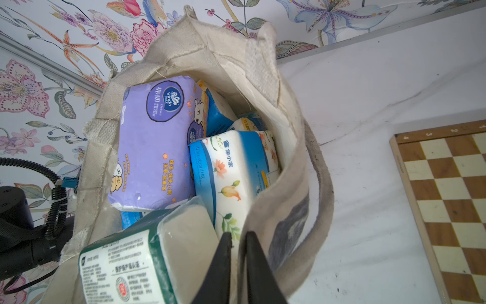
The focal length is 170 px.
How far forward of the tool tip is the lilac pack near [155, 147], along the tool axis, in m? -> Along the tool axis, the lilac pack near [155, 147] sits beyond the tool tip by 0.091 meters.
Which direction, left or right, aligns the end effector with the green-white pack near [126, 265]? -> To line up with the green-white pack near [126, 265], the gripper must shift left.
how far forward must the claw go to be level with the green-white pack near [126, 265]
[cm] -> The forward offset of the green-white pack near [126, 265] from the gripper's fingertips along the approach axis is 0.9 centimeters.
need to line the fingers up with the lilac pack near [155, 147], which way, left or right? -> In the photo, the lilac pack near [155, 147] is found to the left of the gripper.
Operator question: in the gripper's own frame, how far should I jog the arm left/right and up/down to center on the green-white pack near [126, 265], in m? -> The alignment correction needed for the green-white pack near [126, 265] in the gripper's own frame is 0.080 meters left and 0.037 meters down.
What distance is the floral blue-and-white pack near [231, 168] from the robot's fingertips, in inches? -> The floral blue-and-white pack near [231, 168] lies roughly 2.5 inches from the fingertips.
